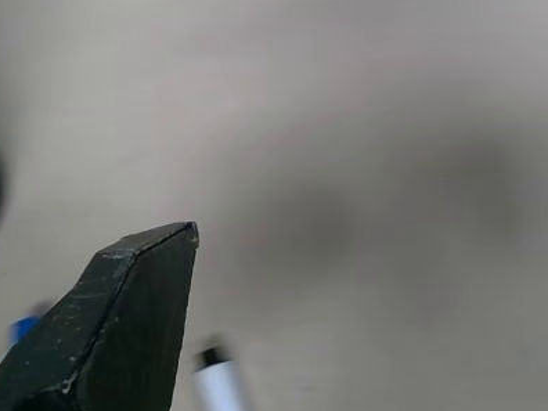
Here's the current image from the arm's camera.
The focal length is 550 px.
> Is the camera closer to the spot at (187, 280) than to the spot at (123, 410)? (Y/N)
N
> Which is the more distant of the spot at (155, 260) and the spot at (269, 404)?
spot at (269, 404)
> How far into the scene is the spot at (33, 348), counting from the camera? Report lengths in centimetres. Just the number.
6.6
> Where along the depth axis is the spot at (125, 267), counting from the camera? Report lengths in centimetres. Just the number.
7.7
